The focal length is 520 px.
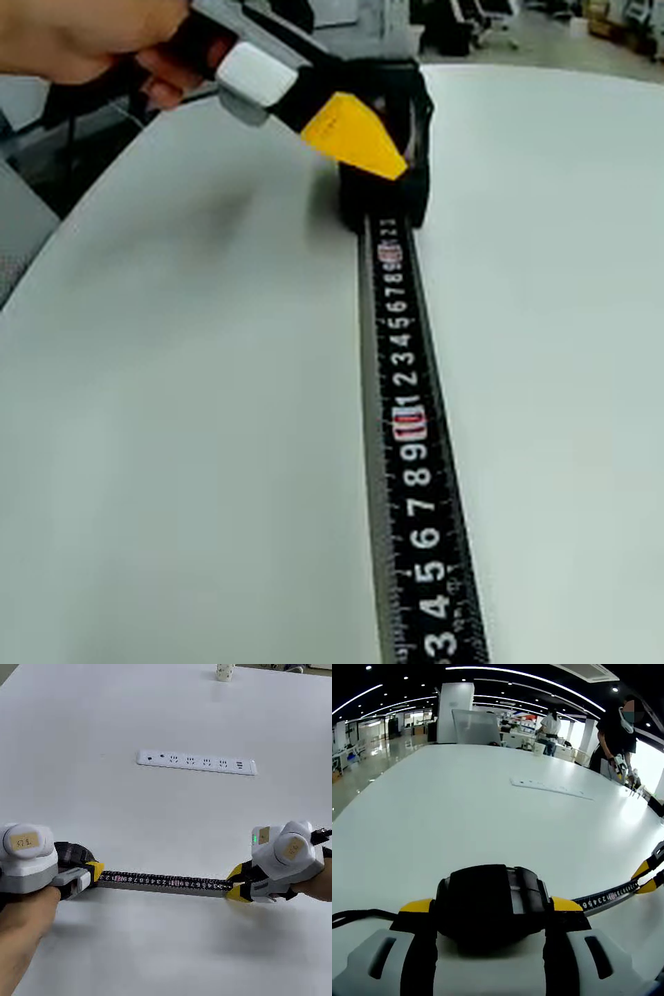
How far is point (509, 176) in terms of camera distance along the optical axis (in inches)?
12.36

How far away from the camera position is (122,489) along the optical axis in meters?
0.178

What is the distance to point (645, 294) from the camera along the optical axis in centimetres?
21.4

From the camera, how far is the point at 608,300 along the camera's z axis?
214 mm

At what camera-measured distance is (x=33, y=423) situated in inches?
8.50

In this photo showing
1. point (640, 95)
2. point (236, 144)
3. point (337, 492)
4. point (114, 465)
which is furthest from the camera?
point (640, 95)

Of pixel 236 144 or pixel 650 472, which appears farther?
pixel 236 144

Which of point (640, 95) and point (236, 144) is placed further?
point (640, 95)

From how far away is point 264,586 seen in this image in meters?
0.142

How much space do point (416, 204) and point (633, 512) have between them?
7.12 inches

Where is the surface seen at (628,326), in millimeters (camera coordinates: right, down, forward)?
(125, -7, 200)

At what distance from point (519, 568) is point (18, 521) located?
7.51 inches

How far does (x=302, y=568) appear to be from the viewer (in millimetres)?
144

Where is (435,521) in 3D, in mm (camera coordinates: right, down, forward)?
(28, 53, 137)

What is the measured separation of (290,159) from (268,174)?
27 millimetres

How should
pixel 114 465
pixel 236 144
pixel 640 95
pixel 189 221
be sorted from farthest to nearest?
pixel 640 95
pixel 236 144
pixel 189 221
pixel 114 465

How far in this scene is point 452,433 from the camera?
17.1 centimetres

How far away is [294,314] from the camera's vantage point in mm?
233

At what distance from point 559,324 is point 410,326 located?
0.064 m

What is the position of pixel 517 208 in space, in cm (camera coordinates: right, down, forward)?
(10.0, -7.4, 28.1)

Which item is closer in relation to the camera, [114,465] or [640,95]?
[114,465]

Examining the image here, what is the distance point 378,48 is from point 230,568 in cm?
119.1

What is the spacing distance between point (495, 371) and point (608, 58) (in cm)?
454.1
